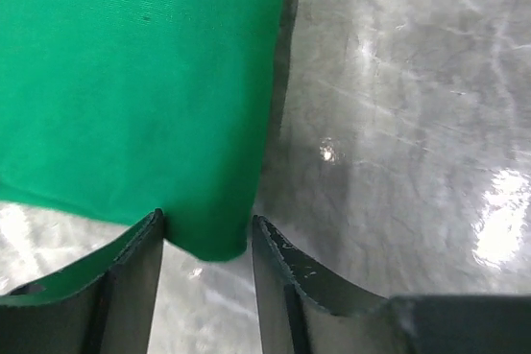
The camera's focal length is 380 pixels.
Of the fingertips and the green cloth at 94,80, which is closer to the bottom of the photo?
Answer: The fingertips are closer to the bottom edge than the green cloth at 94,80.
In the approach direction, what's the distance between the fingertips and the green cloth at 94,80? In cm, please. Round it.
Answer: Close to 6 cm.
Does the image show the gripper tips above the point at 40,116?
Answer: No.
